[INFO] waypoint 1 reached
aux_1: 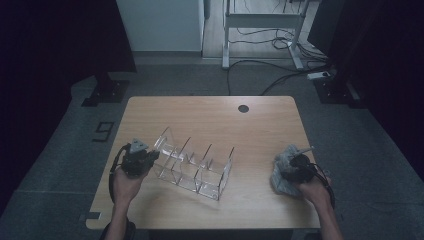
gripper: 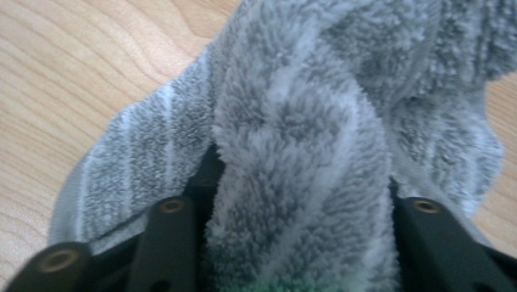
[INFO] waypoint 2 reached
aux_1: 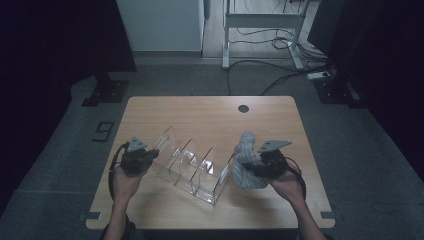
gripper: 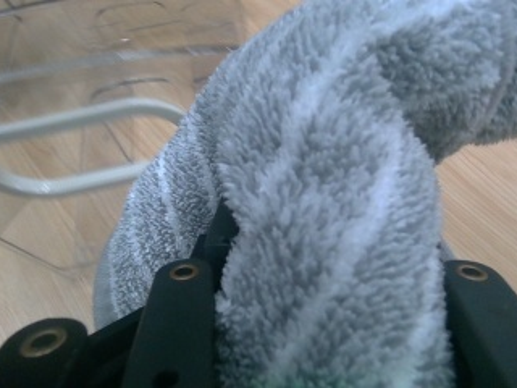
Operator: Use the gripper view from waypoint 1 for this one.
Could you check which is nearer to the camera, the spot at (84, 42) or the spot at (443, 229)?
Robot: The spot at (443, 229)
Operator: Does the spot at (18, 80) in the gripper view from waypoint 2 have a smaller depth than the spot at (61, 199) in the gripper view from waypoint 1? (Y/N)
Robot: N
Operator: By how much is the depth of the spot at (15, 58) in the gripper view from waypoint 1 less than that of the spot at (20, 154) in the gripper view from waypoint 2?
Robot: 0.167 metres
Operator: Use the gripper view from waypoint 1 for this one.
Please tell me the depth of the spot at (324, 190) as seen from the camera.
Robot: 0.063 metres
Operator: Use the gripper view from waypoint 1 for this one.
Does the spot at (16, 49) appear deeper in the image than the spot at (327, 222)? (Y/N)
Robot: Y
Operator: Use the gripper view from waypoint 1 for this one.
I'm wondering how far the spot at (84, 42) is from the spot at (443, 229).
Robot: 0.156 metres
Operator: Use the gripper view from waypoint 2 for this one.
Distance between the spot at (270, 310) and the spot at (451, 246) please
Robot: 0.190 metres
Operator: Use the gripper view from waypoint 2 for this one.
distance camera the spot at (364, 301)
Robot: 0.061 metres
